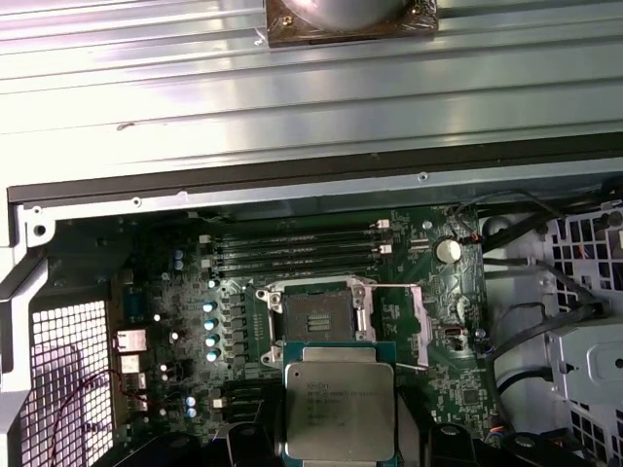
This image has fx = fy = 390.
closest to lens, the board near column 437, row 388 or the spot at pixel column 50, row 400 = the spot at pixel column 50, row 400
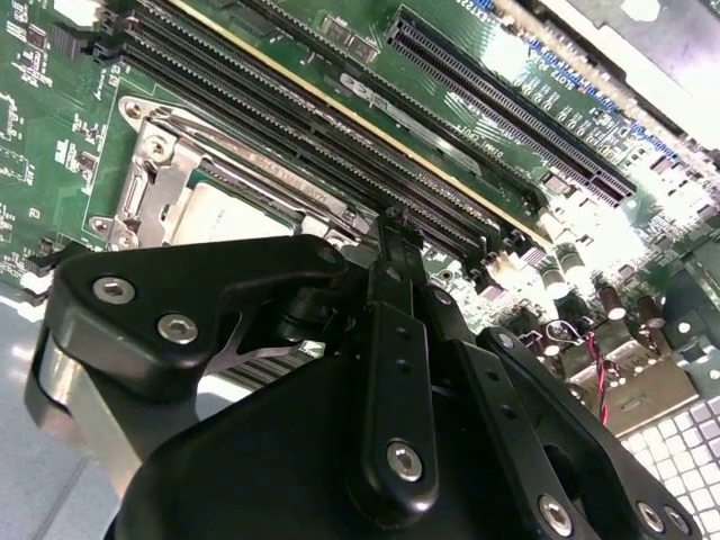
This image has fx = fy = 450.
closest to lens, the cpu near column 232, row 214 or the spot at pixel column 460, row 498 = the spot at pixel column 460, row 498
